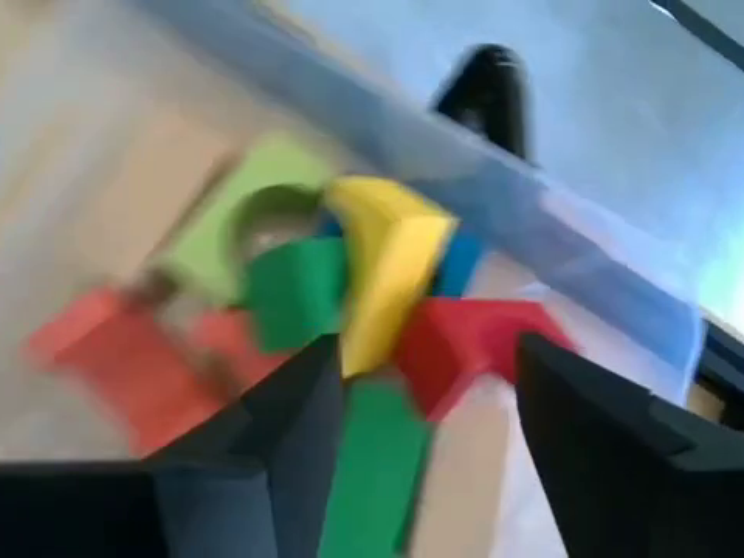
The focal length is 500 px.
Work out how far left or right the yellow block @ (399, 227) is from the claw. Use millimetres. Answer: 3 mm left
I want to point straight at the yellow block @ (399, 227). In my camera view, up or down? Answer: Up
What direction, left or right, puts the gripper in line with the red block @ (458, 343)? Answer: Right
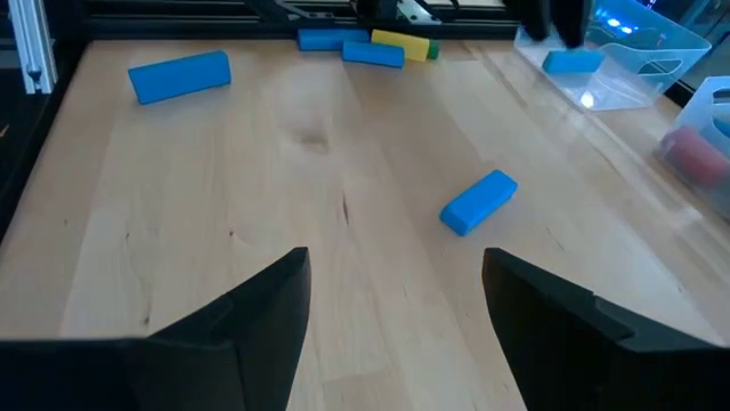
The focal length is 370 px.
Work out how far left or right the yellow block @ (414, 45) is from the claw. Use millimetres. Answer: 53 mm right
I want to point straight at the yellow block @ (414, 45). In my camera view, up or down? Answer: Up
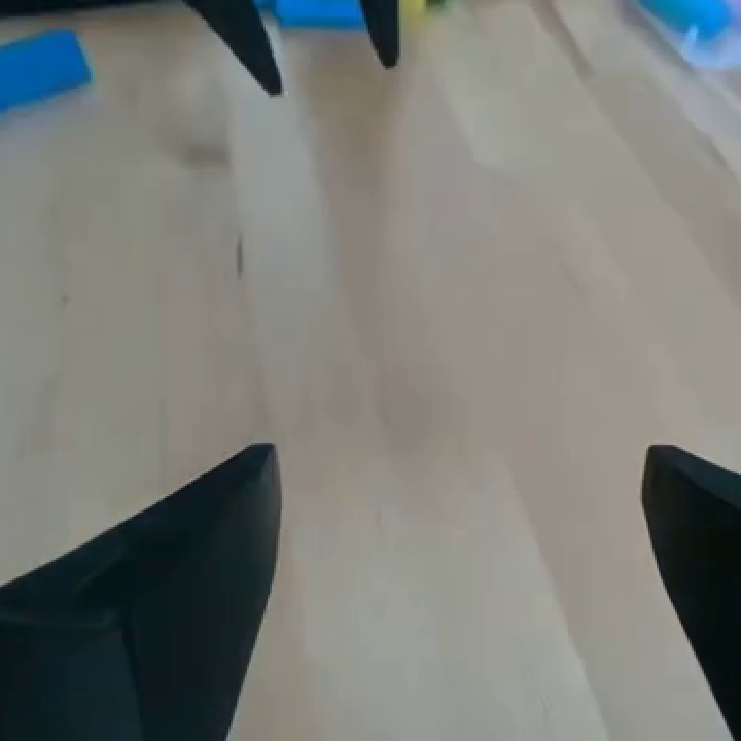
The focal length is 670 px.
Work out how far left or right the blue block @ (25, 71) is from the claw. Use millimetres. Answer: 249 mm left
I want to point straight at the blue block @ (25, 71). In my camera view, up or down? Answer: Up
